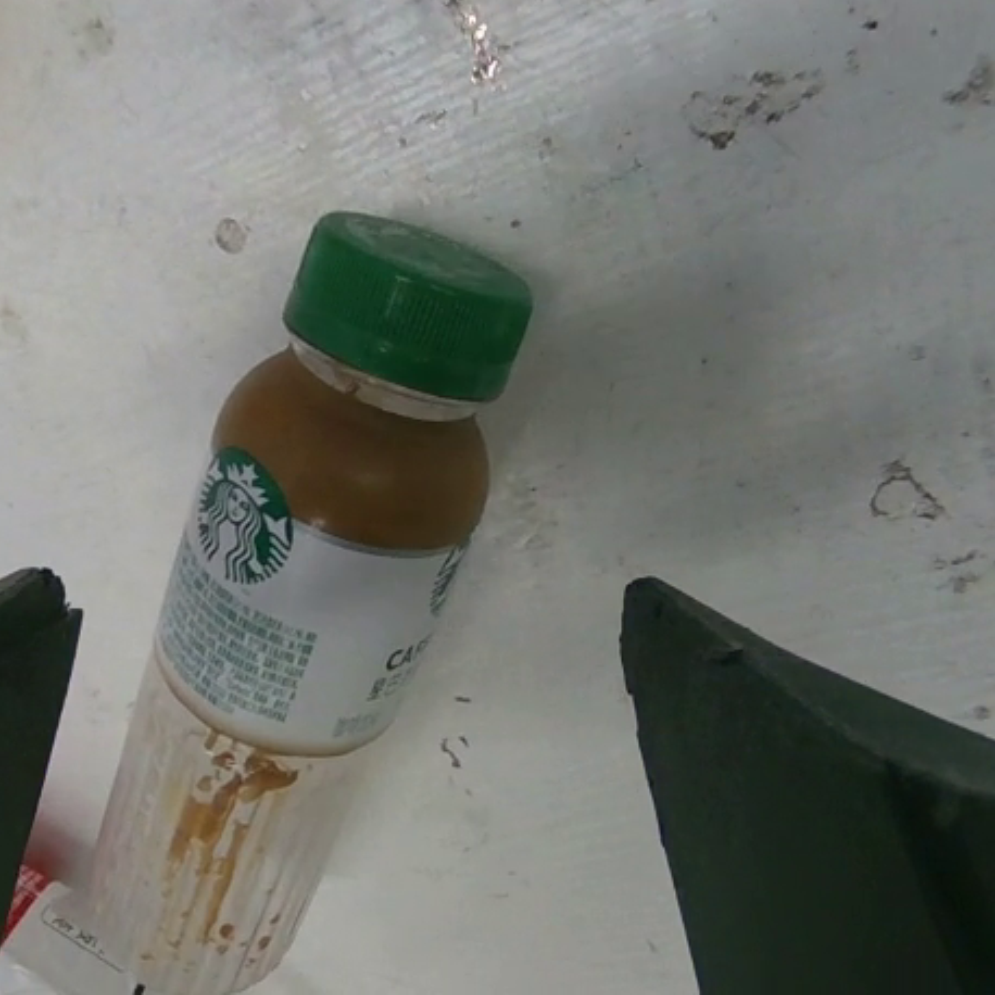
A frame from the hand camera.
**Question:** How big is the sideways gap from the hand to the green cap, and which way? Give it in centimetres.
**Answer:** right: 1.0

**Question:** How far ahead along the tool axis is the green cap from the TCP? Give it in centimetres. Digits only.
**Answer:** 3.2

